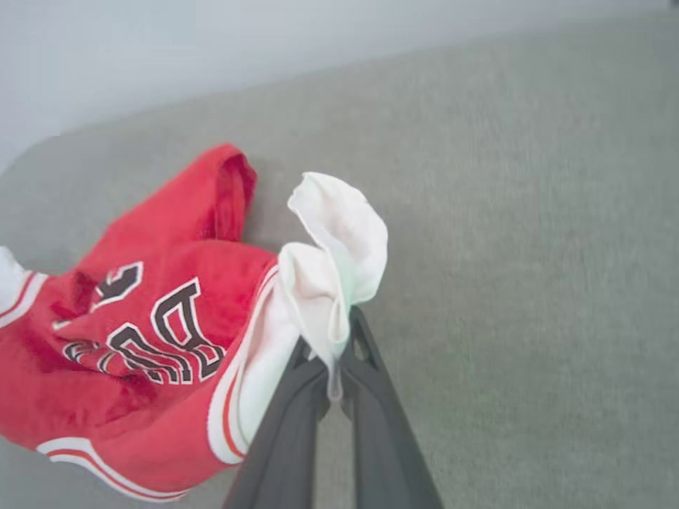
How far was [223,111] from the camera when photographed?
406 mm

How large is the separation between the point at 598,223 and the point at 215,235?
25.0cm

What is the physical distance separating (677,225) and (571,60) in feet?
0.537

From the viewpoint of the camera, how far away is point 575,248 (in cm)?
21.1

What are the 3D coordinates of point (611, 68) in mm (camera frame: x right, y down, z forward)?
(210, -143, 268)

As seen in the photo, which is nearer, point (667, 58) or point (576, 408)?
point (576, 408)

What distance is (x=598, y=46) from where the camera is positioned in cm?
28.5

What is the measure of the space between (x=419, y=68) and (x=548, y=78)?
0.111 metres

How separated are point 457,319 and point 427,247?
5.1 cm

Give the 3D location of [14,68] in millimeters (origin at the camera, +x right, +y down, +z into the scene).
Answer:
(-541, -311, 548)

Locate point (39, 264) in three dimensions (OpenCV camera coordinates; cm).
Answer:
(-34.3, 1.1, 38.6)

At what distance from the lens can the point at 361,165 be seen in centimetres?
28.6

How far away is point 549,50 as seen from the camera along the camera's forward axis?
11.70 inches

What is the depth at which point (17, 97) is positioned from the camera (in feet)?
1.945

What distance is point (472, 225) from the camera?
0.769ft

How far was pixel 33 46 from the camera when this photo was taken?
51.4cm

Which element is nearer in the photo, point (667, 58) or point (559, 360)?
point (559, 360)

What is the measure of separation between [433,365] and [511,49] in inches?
11.28

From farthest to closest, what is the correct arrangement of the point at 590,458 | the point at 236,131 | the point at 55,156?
the point at 55,156
the point at 236,131
the point at 590,458

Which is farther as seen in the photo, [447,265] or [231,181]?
[231,181]

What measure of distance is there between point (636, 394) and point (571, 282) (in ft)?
0.207

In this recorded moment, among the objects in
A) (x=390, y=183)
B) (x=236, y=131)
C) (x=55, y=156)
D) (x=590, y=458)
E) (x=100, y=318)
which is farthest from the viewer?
(x=55, y=156)

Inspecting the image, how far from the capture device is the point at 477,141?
266mm
